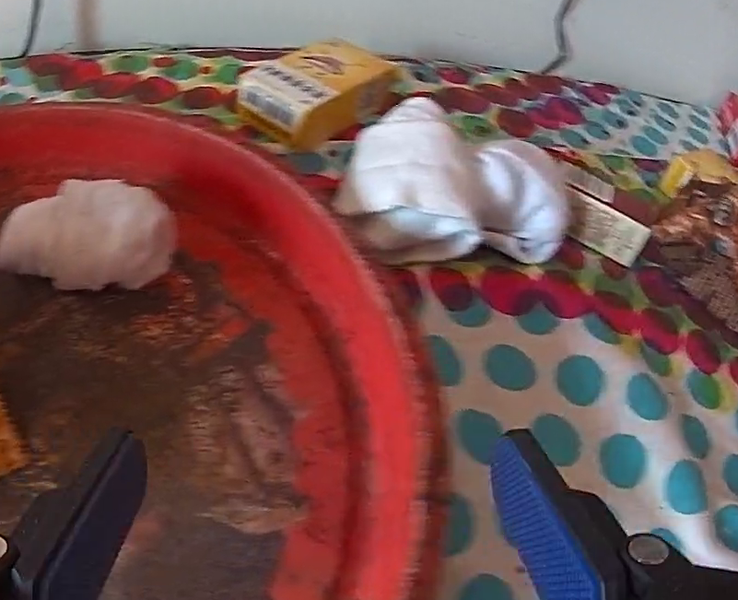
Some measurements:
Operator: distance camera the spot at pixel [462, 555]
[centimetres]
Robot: 18.1 centimetres
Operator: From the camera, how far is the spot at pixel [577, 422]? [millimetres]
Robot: 225 millimetres
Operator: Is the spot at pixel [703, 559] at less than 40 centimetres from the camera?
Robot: yep
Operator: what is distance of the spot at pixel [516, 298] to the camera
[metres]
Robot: 0.263 metres
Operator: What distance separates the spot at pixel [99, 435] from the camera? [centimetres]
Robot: 18.3 centimetres
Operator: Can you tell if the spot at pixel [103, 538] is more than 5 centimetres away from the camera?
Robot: yep
